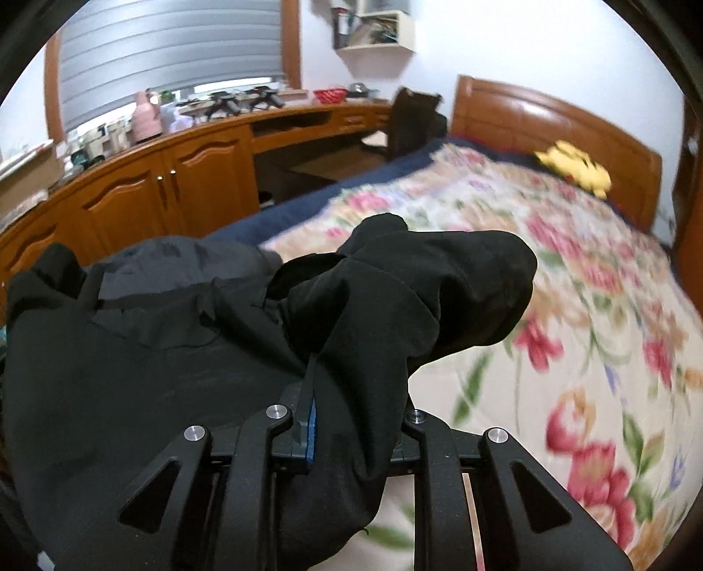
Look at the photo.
lens-to-black garment at x=373, y=308 distance - 3.8 inches.
